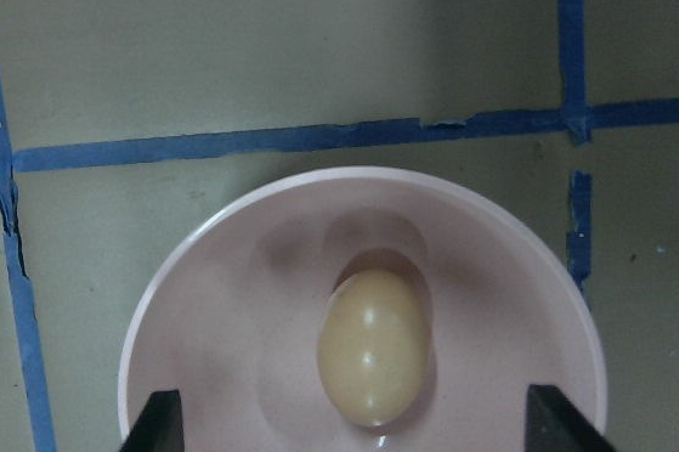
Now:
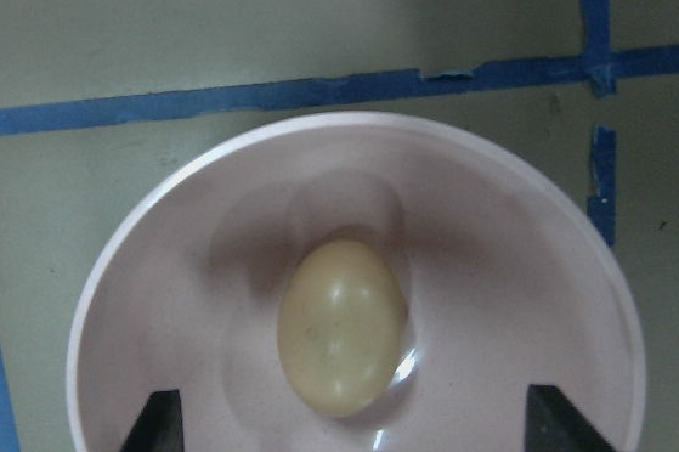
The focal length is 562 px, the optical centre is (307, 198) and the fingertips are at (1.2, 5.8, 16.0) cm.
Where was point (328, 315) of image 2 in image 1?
[362, 336]
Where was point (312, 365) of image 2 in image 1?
[347, 380]
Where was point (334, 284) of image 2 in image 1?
[367, 309]
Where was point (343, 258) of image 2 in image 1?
[374, 286]
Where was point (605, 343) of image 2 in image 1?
[576, 361]
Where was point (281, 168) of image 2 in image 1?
[304, 207]
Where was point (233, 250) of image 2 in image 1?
[269, 277]
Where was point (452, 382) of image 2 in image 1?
[464, 394]
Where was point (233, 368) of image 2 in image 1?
[271, 382]
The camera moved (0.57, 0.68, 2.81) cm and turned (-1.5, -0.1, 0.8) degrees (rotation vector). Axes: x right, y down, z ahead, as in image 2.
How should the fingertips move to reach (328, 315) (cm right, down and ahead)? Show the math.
Same point in image 1: (362, 336)
Lens distortion: too large to triangulate
Estimated depth: about 17.9 cm
Right of the camera = (x - centre x) * depth / focal length = (328 - 307) * 17.9 / 562 = 0.7 cm
Down from the camera = (y - centre y) * depth / focal length = (315 - 198) * 17.9 / 562 = 3.7 cm
From the fingertips = (right, down, depth) - fingertips = (0.7, 3.7, 17.9) - (1.2, 5.8, 16.0) = (-0.5, -2.1, 1.9) cm
Between the fingers? no
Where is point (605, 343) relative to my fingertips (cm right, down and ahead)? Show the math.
Same point in image 1: (576, 361)
Lens distortion: small
Without the rotation = (576, 361) rotated by (1.5, 0.1, -0.8) degrees = (577, 342)
Shift in x = 577 - 605 = -28 px
Pixels from centre = 577 - 307 = 270 px
Depth = (focal length * move right - pixels from centre * move ahead) / shift = (562 * 0.57 - 270 * 2.81) / (-28) = (320.34 - 758.7) / (-28) = -438.36 / (-28) = 15.7 cm
Right of the camera = (x - centre x) * depth / focal length = (605 - 307) * 15.7 / 562 = 8.3 cm
Down from the camera = (y - centre y) * depth / focal length = (343 - 198) * 15.7 / 562 = 4.1 cm
From the fingertips = (right, down, depth) - fingertips = (8.3, 4.1, 15.7) - (1.2, 5.8, 16.0) = (7.1, -1.7, -0.3) cm
Between the fingers? no
